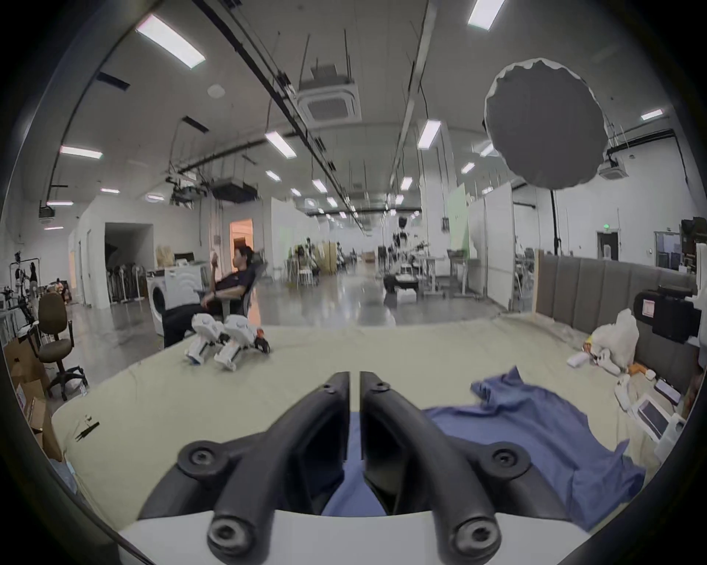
Input: Need to know the nearer one: pixel (341, 339) or pixel (484, 166).
Output: Pixel (341, 339).
Input: Camera distance of pixel (206, 338)?
Output: 2.3 feet.
Input: Which of pixel (191, 157) and pixel (200, 202) is the camera farther from?
Output: Pixel (200, 202).
Input: If I'm looking through this camera, how far away is pixel (359, 187)?
Output: 24.2 feet.
